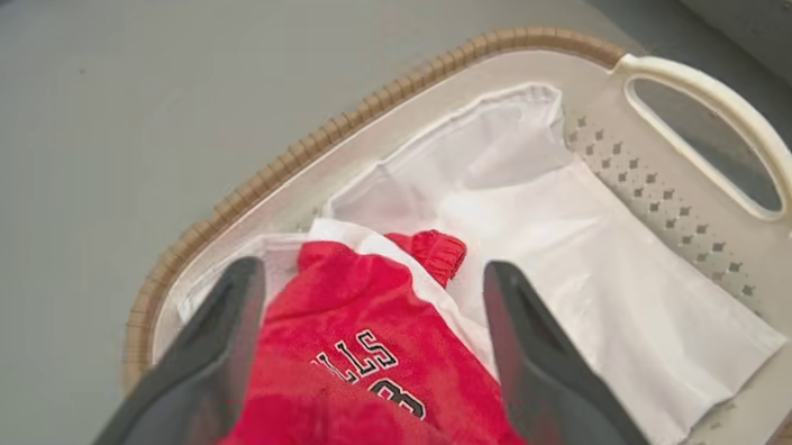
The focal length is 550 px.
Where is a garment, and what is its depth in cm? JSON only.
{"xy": [484, 179], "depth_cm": 35.0}
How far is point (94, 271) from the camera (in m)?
0.41
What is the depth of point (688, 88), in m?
0.26
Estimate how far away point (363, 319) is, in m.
0.30
